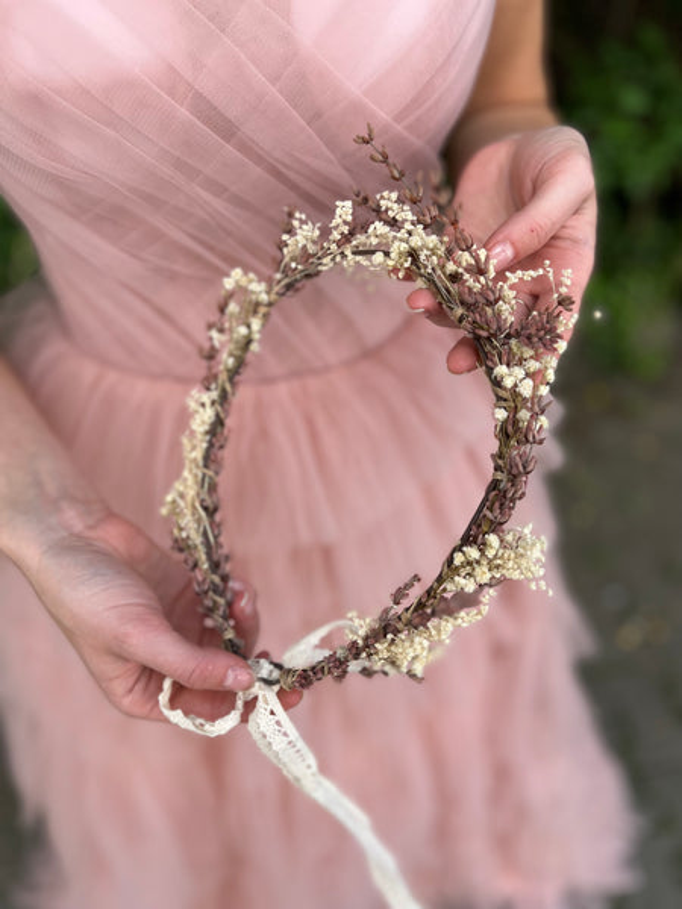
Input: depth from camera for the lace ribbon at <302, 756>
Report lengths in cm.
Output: That's 59.2 cm.
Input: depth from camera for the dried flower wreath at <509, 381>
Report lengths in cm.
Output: That's 50.1 cm.
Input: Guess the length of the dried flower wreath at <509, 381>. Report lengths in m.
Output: Maybe 0.187 m.
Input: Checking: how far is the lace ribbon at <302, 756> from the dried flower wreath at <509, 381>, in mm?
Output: About 196 mm apart.
